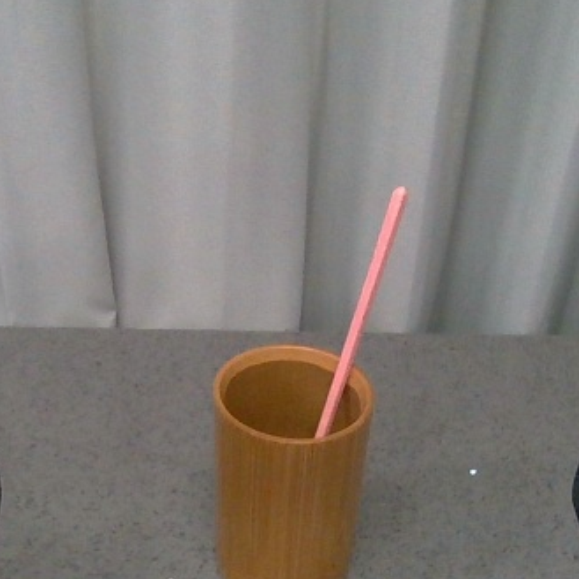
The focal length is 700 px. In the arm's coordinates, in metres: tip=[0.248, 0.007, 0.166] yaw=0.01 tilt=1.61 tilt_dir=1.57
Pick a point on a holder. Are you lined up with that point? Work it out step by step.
Holder: at (293, 486)
Where the gripper would land if lowered straight down: below the image
Gap right in the image ≈ 0.026 m
Gap up in the image ≈ 0.186 m
Image right, in the arm's axes = (cos(yaw), sin(yaw)) = (cos(0.01), sin(0.01)) = (1.000, 0.010)
Image up, in the arm's axes = (-sin(yaw), cos(yaw)) = (-0.010, 1.000)
Move = gap right · image right + gap up · image up = 0.026 · (1.000, 0.010) + 0.186 · (-0.010, 1.000) = (0.024, 0.186) m
Target = tip + move = (0.248, 0.007) + (0.024, 0.186) = (0.272, 0.193) m
Distance to move = √(0.024² + 0.186²) = 0.188 m
Lined up (within 0.02 m)? 0.188 ≥ 0.02, so no
